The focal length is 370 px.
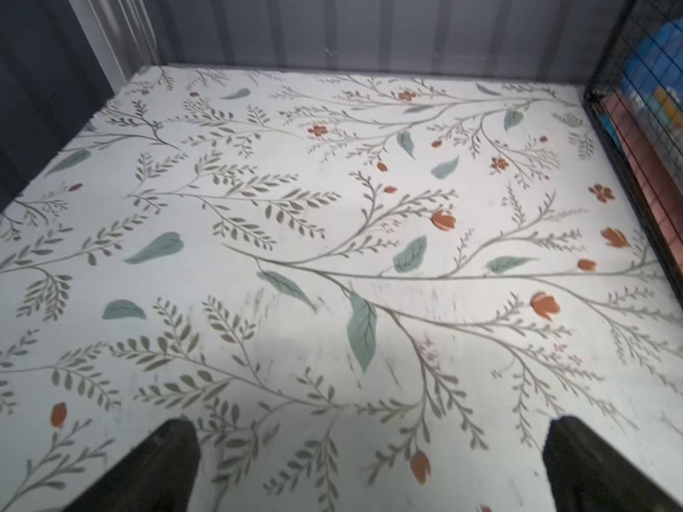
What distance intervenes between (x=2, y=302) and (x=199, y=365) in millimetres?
118

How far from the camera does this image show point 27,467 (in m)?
0.16

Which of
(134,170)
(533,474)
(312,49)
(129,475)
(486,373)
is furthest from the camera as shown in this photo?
(312,49)

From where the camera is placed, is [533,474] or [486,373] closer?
[533,474]

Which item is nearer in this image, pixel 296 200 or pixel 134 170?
pixel 296 200

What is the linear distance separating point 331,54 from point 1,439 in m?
0.36

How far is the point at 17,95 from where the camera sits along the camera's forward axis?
302mm

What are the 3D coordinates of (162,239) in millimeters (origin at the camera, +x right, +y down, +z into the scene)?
(-107, -10, 232)

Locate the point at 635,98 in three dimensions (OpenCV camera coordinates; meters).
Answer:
(0.214, -0.107, 0.247)

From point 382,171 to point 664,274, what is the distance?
17.9cm

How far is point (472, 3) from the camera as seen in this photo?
1.054 feet

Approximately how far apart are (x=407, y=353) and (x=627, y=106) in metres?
0.24

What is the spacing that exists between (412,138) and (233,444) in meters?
0.22

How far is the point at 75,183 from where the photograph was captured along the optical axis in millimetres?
267

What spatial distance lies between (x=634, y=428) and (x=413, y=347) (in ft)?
0.32

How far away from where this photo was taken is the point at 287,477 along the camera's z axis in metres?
0.15

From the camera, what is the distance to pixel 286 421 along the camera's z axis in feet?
0.55

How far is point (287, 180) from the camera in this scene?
0.852 ft

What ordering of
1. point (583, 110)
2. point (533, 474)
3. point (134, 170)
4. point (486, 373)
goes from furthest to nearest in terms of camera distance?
point (583, 110) > point (134, 170) > point (486, 373) > point (533, 474)

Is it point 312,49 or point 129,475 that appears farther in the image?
point 312,49

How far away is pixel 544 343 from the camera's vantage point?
0.594ft

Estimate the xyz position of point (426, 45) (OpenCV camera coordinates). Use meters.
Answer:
(0.086, -0.199, 0.353)

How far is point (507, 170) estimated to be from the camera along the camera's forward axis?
0.26 metres
